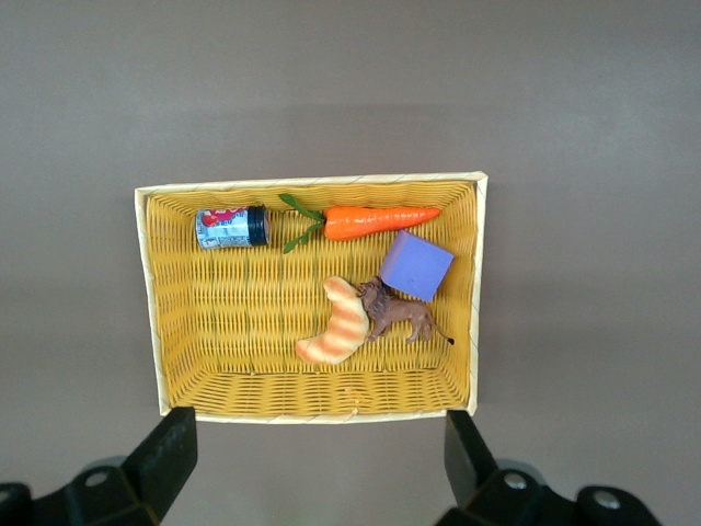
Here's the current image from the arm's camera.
Which way should the yellow basket located at (230, 309) be pushed to move it toward the middle of the photo, right or left? Right
Does dragging the yellow basket located at (230, 309) rightward take it away from the middle of the image? No
